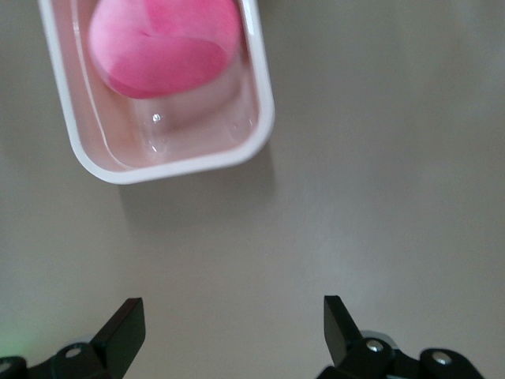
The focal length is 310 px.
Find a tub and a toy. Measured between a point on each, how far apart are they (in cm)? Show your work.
Tub: at (264, 118), depth: about 33.1 cm
Toy: at (166, 40), depth: about 34.2 cm
Gap across the image: about 14.3 cm
Depth gap = 34.2 - 33.1 = 1.1 cm
Total distance = sqrt(gap across the image^2 + depth gap^2) = sqrt(14.3^2 + 1.1^2) = 14.3 cm
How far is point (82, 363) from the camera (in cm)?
9.7
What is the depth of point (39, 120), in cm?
49.8
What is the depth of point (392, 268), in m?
0.47
